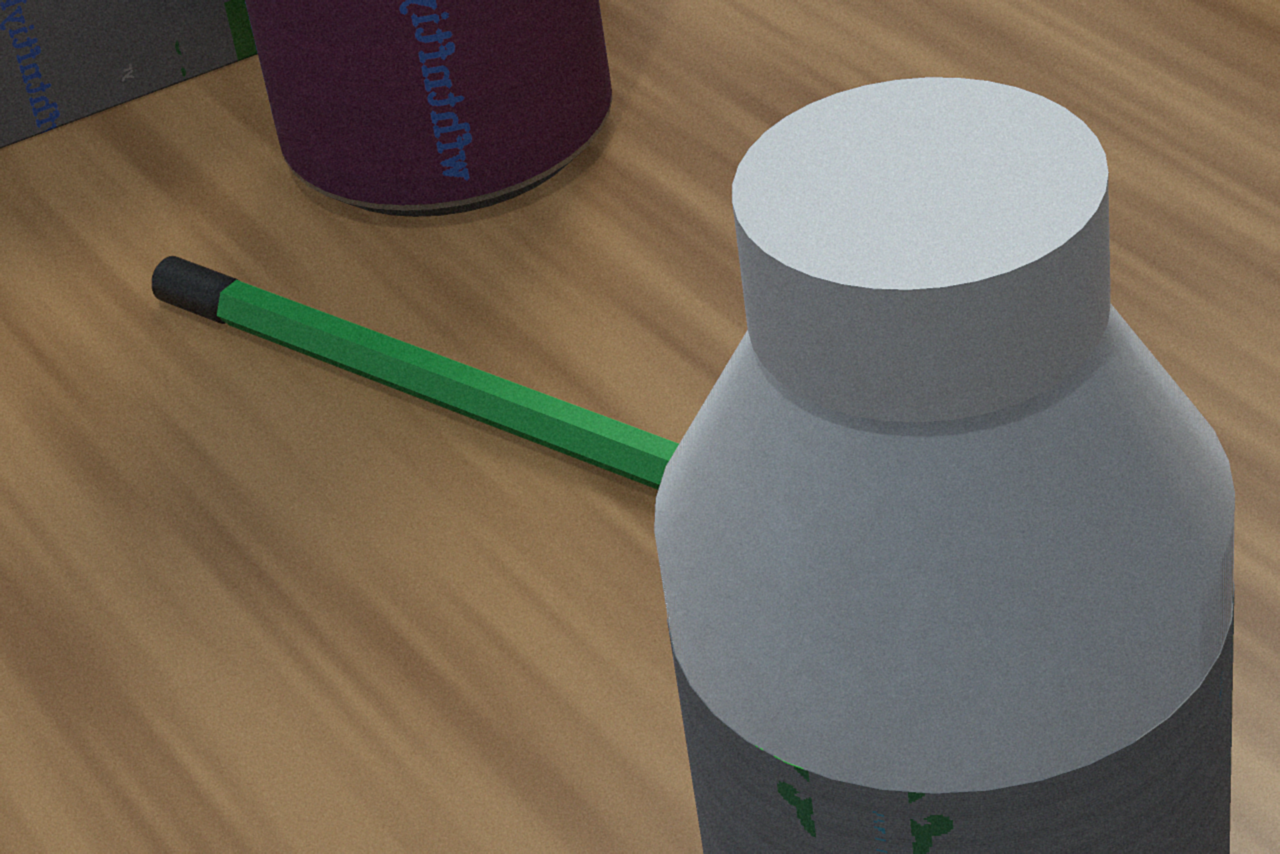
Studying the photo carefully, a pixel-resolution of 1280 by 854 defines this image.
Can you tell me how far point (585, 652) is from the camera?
345 millimetres

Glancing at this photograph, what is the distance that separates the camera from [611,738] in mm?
332

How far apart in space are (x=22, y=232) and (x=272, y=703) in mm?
122

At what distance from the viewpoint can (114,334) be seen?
1.345 feet

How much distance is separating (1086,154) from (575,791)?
0.13 metres

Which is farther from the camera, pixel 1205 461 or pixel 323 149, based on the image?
pixel 323 149

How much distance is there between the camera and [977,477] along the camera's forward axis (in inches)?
8.70

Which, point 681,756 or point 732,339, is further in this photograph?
point 732,339

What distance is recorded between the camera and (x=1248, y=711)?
32.3cm

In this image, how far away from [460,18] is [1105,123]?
0.327 ft

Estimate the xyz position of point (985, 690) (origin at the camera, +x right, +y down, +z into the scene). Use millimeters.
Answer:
(28, 21, 224)

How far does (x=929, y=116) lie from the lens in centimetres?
22.9

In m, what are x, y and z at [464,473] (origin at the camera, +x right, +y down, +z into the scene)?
(-0.024, 0.006, 0.375)

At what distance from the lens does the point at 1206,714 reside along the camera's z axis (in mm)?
241

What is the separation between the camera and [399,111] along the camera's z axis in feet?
1.34

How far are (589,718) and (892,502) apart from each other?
0.12m

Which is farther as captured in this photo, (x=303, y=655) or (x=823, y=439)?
(x=303, y=655)
